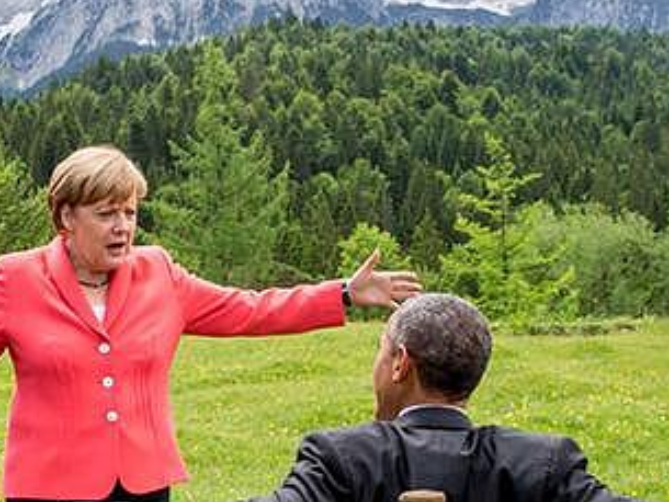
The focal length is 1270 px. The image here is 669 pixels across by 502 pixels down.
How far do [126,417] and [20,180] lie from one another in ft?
198

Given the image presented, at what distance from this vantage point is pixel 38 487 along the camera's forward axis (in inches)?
182

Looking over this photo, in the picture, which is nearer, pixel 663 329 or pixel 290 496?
pixel 290 496

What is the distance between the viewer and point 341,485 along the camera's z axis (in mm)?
3273

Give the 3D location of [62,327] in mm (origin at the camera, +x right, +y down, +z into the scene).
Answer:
(-1011, 286, 4725)

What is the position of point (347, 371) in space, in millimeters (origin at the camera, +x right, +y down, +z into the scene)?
(243, 2235, 23526)

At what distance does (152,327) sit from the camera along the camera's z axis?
4.85 m

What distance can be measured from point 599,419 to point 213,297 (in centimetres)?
1217

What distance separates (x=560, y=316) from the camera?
118 ft

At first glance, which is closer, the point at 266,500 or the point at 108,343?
the point at 266,500

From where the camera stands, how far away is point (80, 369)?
4.68 m

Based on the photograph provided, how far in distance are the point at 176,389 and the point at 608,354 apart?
8999 millimetres

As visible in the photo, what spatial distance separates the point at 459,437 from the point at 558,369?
20.0 metres

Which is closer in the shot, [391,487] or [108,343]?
[391,487]

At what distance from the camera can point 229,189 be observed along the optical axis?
70.8 metres

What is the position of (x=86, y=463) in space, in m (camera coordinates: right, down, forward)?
(-0.90, 0.78, 4.63)

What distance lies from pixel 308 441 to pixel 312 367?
803 inches

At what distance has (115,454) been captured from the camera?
4654 mm

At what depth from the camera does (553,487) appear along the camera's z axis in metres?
3.24

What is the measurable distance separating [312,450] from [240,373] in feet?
65.5

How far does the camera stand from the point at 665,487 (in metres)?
12.7

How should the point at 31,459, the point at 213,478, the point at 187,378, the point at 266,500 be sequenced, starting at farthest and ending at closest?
the point at 187,378 > the point at 213,478 > the point at 31,459 > the point at 266,500

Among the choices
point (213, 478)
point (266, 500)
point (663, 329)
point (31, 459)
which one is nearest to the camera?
point (266, 500)
